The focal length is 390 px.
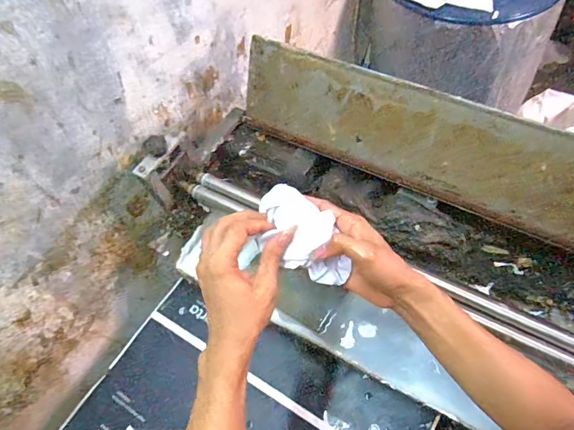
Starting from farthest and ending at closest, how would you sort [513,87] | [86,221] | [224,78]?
[513,87] → [224,78] → [86,221]

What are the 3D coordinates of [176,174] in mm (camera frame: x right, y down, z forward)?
(-202, -74, 779)

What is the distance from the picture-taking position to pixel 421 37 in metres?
1.140

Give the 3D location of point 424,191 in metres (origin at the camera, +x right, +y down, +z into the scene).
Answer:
(0.261, -0.043, 0.705)

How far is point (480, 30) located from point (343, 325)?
909 mm

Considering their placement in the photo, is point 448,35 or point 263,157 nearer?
point 263,157

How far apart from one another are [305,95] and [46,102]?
0.417 meters

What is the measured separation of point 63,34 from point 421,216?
0.631 meters

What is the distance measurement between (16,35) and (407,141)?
596 millimetres

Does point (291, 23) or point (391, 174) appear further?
point (291, 23)

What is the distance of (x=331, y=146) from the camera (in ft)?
2.529

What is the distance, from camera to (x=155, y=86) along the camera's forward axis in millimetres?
811

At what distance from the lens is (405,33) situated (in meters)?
1.174

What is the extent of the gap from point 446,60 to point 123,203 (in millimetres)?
939

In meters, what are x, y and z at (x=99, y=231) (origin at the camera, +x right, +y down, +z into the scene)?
(-0.357, 0.036, 0.815)

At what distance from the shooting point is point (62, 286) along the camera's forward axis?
781 mm

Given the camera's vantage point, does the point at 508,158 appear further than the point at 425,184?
No

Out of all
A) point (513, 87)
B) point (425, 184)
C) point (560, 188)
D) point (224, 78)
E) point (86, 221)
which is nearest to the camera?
point (560, 188)

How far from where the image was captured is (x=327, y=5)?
4.156ft

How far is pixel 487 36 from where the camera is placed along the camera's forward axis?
1.072m

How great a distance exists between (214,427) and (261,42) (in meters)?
0.688

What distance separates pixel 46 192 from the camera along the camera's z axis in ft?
2.278

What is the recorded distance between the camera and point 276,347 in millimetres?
768
